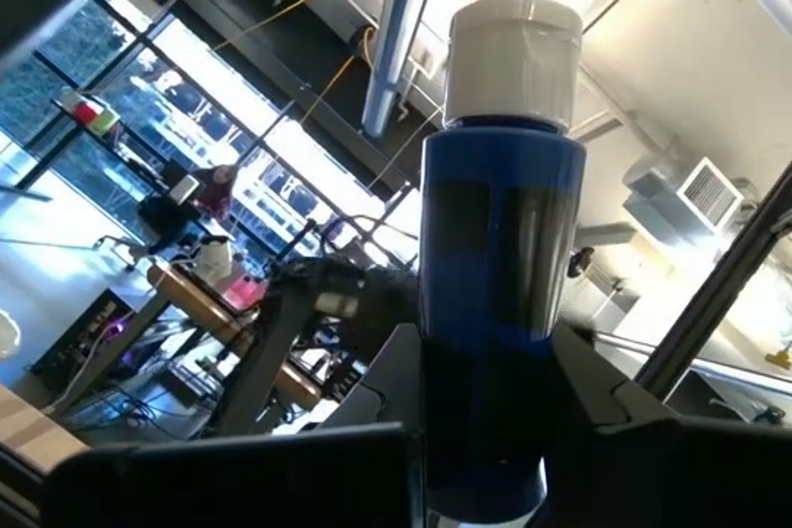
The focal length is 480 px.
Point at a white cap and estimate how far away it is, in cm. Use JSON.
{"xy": [514, 35], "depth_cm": 8.2}
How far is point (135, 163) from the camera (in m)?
3.56
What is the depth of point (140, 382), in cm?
234.4
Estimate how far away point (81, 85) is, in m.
3.51
